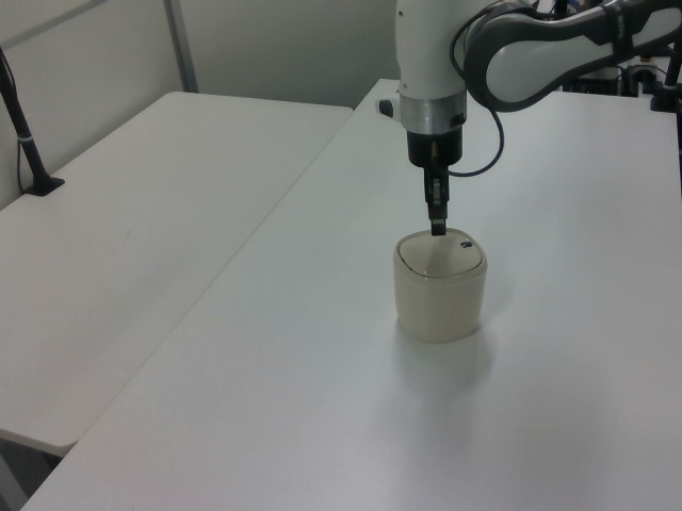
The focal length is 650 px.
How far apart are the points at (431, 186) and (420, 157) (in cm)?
4.4
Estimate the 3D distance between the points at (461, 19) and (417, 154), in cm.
18.2
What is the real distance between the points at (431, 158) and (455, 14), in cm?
18.5
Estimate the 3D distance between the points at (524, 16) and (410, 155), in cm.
23.8
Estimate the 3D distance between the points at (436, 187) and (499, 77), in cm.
21.5
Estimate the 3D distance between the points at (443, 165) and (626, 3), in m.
0.287
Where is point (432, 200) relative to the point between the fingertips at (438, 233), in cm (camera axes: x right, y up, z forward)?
-2.3, 4.1, -9.8
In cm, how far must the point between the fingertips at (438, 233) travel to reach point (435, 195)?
10.9
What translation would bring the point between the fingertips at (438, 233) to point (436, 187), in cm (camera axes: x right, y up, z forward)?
-1.7, 5.9, -9.3
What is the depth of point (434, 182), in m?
0.883
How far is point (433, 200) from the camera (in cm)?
87.8
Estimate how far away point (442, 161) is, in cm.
86.5
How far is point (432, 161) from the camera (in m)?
0.866
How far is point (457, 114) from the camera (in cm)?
82.9
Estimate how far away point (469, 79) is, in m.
0.724
